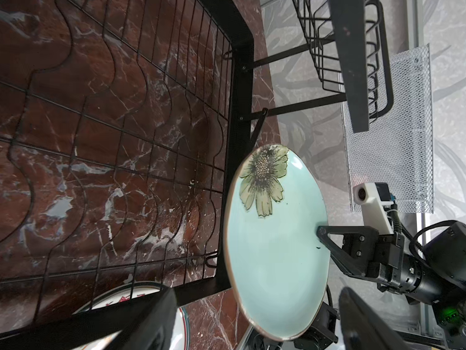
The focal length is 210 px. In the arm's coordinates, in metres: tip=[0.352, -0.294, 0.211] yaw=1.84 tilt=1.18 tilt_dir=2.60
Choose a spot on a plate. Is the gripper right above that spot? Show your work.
Plate: at (276, 255)
Where the gripper would land: (62, 267)
Offset right in the picture ≈ 0.138 m
Offset up in the picture ≈ 0.003 m
Picture right, in the arm's axes = (cos(yaw), sin(yaw)) = (cos(1.84), sin(1.84)) = (-0.266, 0.964)
Picture up, in the arm's axes = (-sin(yaw), cos(yaw)) = (-0.964, -0.266)
Move = offset right × picture right + offset up × picture up = 0.138 × (-0.266, 0.964) + 0.003 × (-0.964, -0.266) = (-0.040, 0.132) m
Target = tip + move = (0.352, -0.294) + (-0.040, 0.132) = (0.312, -0.162) m
Length of the move = √((-0.040)² + 0.132²) = 0.138 m
Lined up (within 0.02 m)? 0.138 ≥ 0.02, so no
